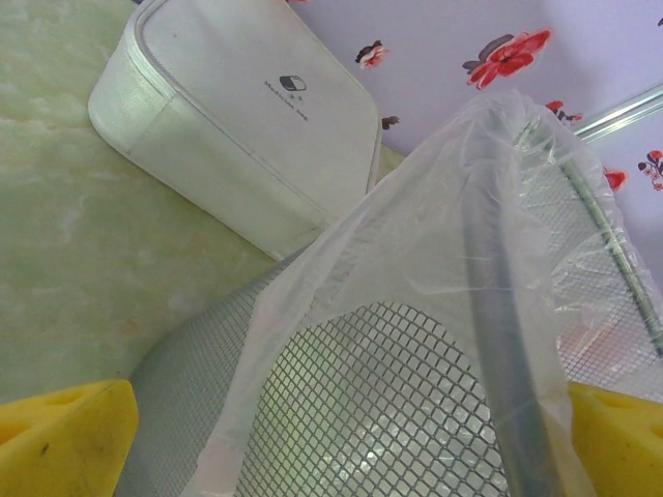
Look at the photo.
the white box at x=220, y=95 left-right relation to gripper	Left.
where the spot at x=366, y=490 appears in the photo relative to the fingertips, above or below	Below.
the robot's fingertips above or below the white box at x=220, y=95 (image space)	Below.
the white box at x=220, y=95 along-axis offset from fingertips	26.5 cm.
